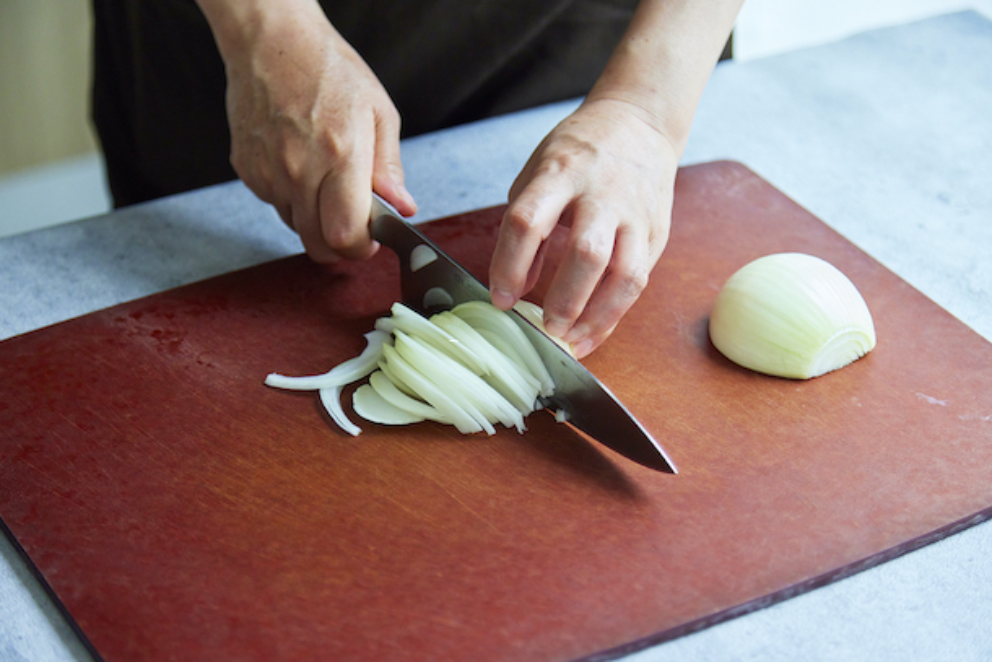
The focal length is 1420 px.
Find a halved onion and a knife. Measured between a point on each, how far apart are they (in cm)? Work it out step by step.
Halved onion: at (791, 317), depth: about 68.3 cm
Knife: at (566, 370), depth: about 65.7 cm
Gap across the image: about 11.1 cm
Depth gap = 68.3 - 65.7 = 2.6 cm
Straight-line distance = sqrt(gap across the image^2 + depth gap^2) = sqrt(11.1^2 + 2.6^2) = 11.4 cm
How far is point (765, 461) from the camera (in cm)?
64.9
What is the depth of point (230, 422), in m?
0.668
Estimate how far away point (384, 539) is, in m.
0.614
